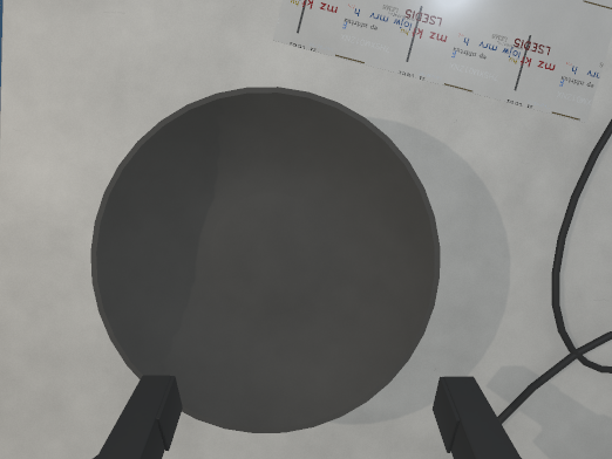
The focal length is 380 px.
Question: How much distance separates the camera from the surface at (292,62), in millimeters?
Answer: 243 mm

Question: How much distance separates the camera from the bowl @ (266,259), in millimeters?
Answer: 246 mm

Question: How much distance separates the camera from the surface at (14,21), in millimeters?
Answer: 236 mm

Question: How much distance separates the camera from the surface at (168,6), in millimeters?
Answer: 238 mm

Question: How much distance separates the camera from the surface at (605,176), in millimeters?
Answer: 254 mm

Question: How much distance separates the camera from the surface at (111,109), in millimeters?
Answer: 241 mm

